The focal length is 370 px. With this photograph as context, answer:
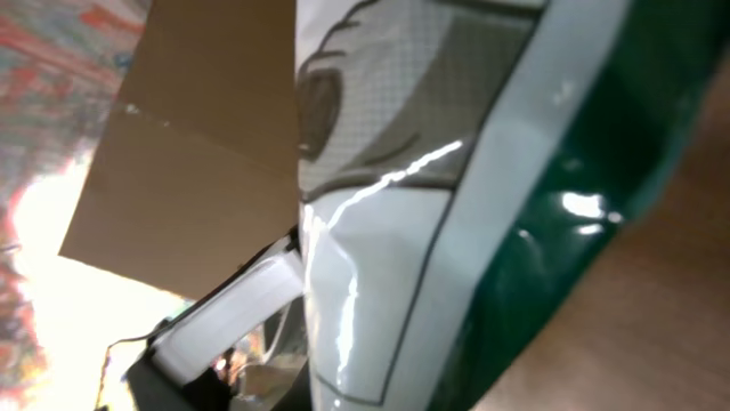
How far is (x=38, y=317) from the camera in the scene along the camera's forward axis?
5.916 feet

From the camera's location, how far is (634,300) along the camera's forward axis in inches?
15.18

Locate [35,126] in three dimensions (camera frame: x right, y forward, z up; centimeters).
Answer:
(-157.9, 177.7, 37.7)

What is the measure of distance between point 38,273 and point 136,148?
1518 mm

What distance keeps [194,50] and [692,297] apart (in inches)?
38.05

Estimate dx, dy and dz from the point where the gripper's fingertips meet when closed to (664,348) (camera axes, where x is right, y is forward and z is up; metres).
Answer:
(0.287, 0.252, -0.102)

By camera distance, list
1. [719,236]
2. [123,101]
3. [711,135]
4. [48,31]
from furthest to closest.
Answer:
[48,31], [123,101], [711,135], [719,236]

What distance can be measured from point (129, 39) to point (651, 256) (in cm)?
226.7

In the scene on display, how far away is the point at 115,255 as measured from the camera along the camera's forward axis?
2.773 ft

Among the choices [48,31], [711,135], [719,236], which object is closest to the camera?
[719,236]

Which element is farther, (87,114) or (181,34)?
(87,114)

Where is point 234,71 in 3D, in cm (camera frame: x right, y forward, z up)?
(-30.0, 87.0, 31.3)

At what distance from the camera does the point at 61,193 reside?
5.934 feet

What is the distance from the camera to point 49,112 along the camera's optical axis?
5.869ft

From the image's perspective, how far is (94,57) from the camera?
1822mm

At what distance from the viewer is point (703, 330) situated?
12.81 inches

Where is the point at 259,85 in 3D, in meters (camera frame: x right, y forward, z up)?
(-0.244, 0.883, 0.284)

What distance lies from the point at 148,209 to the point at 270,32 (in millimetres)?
507

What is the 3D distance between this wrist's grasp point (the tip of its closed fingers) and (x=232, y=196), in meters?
0.854

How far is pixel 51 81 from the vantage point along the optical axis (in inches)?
70.27

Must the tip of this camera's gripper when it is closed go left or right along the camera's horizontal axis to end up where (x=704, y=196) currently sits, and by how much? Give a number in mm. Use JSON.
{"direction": "right", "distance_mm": 338}

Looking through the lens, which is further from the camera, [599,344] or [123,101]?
[123,101]

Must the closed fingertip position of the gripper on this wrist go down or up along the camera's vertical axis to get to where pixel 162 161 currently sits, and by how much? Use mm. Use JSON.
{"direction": "up", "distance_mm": 133}

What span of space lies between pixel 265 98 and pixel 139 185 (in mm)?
350

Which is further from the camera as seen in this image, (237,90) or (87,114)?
(87,114)

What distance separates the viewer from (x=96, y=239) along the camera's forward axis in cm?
82.8

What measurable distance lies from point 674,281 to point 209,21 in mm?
966
